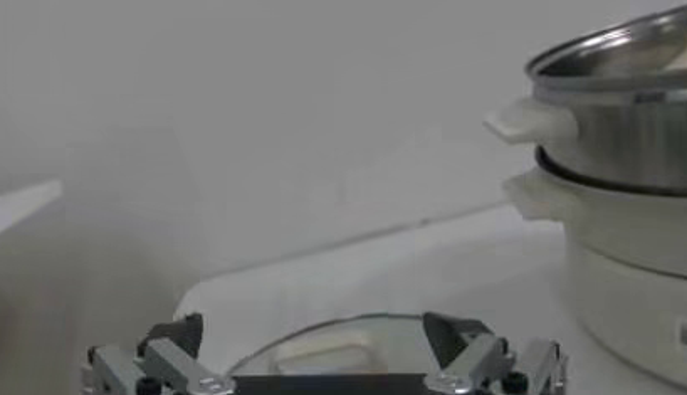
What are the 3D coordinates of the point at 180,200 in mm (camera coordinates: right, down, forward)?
(-234, 5, 770)

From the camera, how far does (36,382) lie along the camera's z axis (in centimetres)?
84.7

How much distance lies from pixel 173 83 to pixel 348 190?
11.02 inches

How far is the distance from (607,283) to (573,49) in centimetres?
21.0

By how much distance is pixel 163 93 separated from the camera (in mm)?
727

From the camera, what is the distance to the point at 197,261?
796 mm

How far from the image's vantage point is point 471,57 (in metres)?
0.730

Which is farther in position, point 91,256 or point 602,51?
point 91,256

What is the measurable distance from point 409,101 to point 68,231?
0.524m

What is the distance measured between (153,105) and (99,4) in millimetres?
147

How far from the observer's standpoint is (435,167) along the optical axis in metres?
0.769

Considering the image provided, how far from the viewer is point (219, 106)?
2.411 ft

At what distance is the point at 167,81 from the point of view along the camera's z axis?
723 millimetres

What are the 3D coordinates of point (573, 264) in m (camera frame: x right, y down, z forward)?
(0.180, 0.053, 0.456)

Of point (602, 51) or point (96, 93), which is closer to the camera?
point (602, 51)

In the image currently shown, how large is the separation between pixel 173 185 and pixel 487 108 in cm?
44.1

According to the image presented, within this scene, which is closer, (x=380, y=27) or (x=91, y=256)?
(x=380, y=27)

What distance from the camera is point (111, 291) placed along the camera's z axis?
80.6 cm

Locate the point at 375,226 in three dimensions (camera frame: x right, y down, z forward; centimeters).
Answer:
(4.3, 4.0, 78.9)

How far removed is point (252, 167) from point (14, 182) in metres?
0.352

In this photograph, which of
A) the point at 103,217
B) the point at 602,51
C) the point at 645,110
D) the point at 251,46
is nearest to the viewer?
the point at 645,110

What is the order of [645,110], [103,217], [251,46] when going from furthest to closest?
[103,217], [251,46], [645,110]

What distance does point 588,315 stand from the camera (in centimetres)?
44.9
